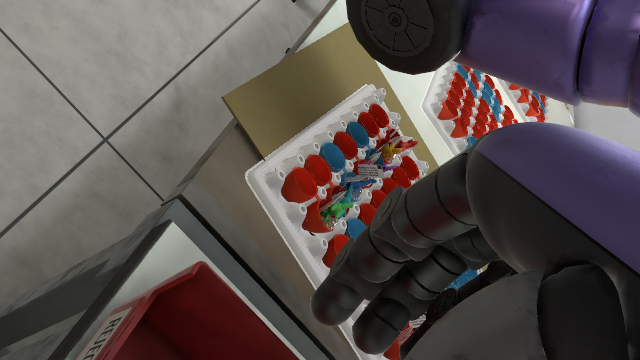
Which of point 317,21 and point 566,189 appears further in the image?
point 317,21

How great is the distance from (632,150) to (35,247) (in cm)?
115.7

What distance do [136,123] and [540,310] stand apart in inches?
54.89

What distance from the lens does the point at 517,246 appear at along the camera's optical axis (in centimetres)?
16.1

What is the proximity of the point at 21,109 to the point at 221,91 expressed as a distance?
0.612m

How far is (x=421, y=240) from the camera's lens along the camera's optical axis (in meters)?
0.265

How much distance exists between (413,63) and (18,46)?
104.5 cm

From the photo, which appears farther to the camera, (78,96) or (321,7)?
(321,7)

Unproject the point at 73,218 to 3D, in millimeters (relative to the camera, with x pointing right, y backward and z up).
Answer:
(-506, -1198, -79)

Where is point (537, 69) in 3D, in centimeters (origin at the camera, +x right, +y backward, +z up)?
(17.2, -46.3, 8.8)

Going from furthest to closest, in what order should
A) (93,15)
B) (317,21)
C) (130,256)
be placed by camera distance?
(93,15), (317,21), (130,256)

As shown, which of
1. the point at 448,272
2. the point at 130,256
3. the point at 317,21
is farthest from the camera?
the point at 317,21

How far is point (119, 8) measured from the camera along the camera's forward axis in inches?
59.79

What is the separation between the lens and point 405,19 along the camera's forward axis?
0.497 metres

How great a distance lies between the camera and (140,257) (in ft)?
1.213

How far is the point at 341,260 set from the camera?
0.311 meters

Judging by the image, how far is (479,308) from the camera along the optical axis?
0.430 feet

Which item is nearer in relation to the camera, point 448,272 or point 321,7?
point 448,272

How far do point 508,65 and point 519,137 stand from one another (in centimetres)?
31.8

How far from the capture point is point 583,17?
436 millimetres

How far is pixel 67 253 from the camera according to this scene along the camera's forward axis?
1.160m

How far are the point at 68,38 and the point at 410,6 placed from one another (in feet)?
3.634

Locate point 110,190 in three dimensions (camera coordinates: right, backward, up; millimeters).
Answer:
(-463, -1291, -23)
